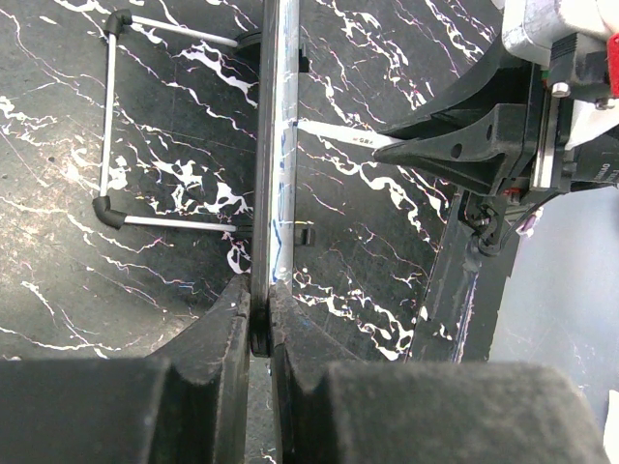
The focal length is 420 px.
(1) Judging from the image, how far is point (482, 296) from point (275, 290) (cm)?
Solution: Best guess: 44.2 centimetres.
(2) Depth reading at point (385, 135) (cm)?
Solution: Point (385, 135) sits about 29.0 centimetres away.
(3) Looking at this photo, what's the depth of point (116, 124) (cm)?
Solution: Close to 28.7 centimetres.
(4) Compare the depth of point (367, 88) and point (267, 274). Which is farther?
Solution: Point (367, 88) is deeper.
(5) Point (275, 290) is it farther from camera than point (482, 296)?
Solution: no
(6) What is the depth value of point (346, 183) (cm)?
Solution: Close to 41.0 centimetres.
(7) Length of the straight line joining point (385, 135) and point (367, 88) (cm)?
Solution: I get 17.7 centimetres.
